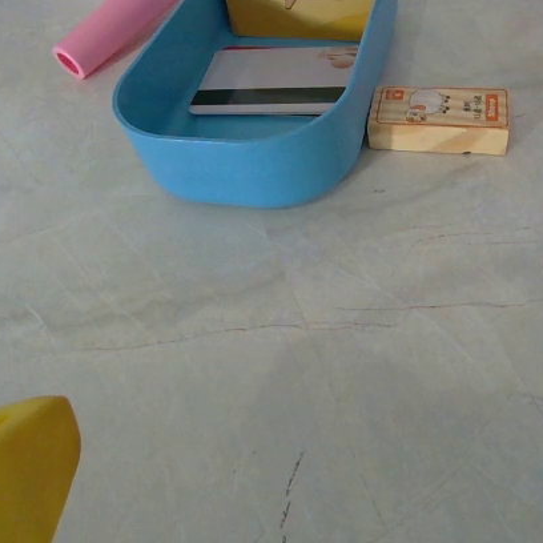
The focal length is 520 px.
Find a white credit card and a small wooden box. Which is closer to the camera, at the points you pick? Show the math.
White credit card: pixel (249, 80), depth: about 27.5 cm
Small wooden box: pixel (421, 120), depth: about 22.9 cm
Depths: 22.9 < 27.5
Closer to the camera: small wooden box
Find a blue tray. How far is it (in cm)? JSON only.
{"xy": [237, 160], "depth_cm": 19.4}
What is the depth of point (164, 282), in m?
0.206
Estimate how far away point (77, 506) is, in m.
0.156
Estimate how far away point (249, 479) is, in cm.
15.5
